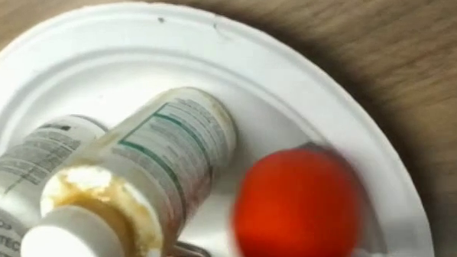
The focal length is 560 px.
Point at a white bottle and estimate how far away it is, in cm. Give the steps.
Pixel: (128, 189)
Edge pixels: (76, 154), (178, 233)
Span in the image = √((178 - 76)² + (233 - 154)²) = 129 px
True span ≈ 3.8 cm
Distance from the camera = focal length · true span / span in the image = 560 · 3.8 / 129 = 16.5 cm
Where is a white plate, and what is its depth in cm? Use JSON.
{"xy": [118, 51], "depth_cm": 20.2}
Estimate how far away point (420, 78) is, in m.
0.186
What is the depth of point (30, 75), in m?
0.218
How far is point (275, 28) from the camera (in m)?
0.195
